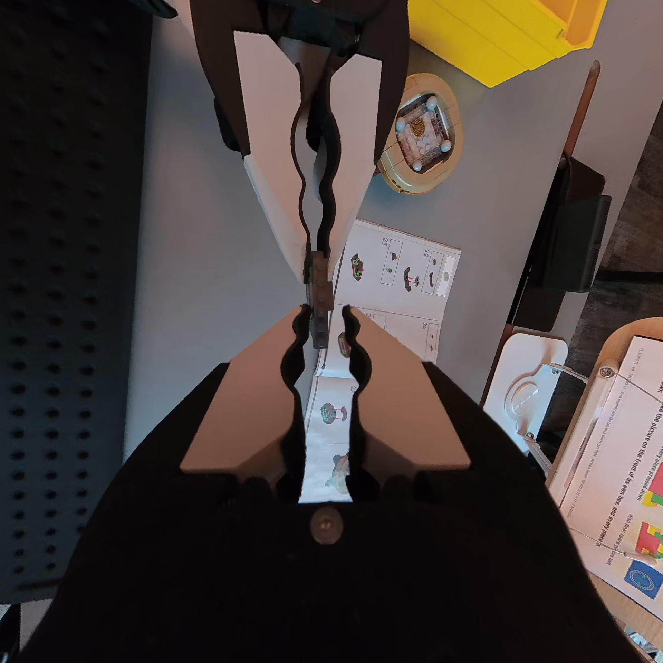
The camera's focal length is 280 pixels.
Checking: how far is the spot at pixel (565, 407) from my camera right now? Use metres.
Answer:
1.818 metres
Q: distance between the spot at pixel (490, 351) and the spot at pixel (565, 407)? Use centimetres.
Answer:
192.6 centimetres
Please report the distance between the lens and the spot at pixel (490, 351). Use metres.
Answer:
0.449 metres
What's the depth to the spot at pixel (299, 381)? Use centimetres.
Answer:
34.8 centimetres
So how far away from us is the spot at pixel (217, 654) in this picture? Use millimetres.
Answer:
37 millimetres
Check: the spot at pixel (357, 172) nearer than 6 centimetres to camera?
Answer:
no
